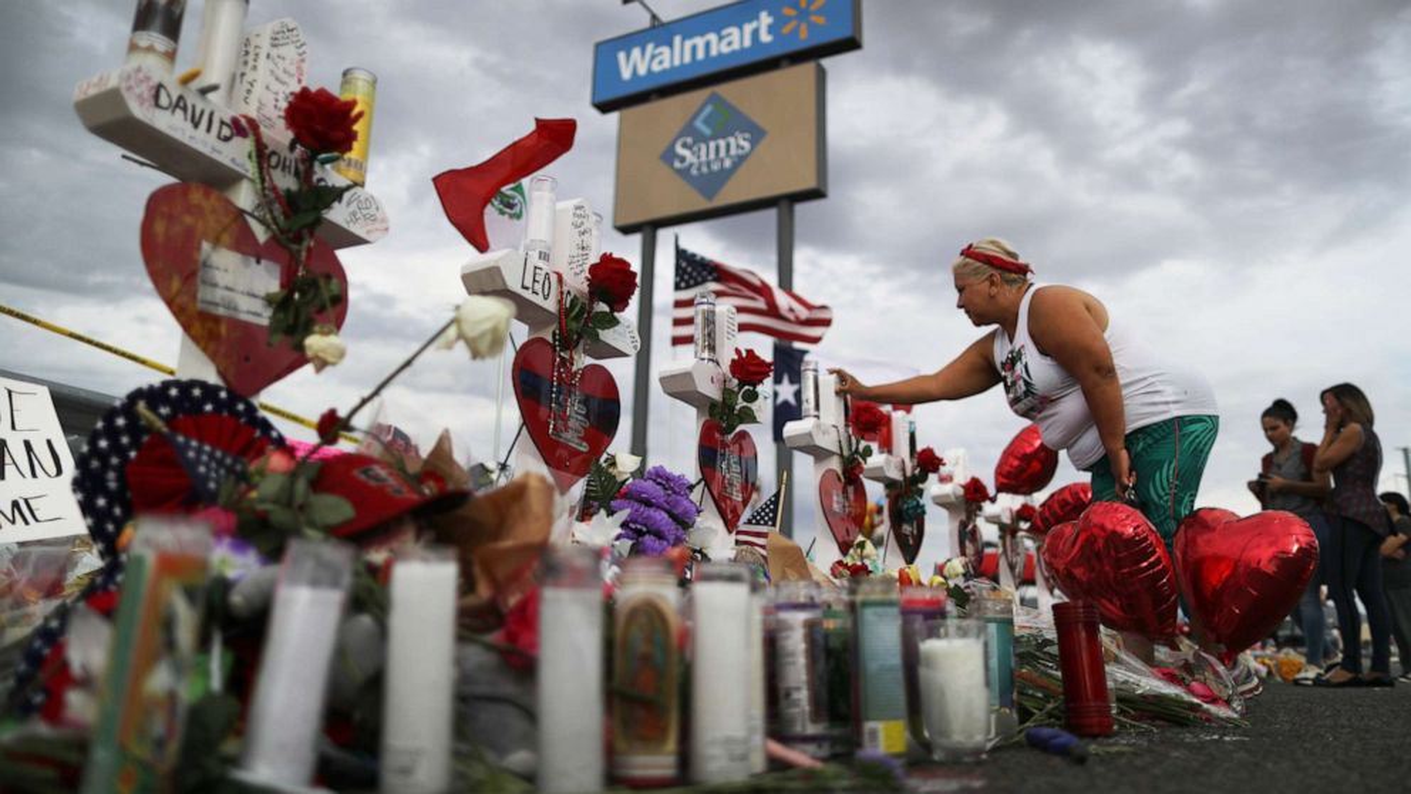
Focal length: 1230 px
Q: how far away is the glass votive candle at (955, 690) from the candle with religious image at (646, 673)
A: 0.440 metres
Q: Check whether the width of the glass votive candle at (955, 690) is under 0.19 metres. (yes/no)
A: yes
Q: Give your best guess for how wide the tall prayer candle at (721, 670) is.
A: 0.054 metres
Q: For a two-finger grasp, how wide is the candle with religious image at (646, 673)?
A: 0.060 metres
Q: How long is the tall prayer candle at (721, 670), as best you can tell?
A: 0.207 metres
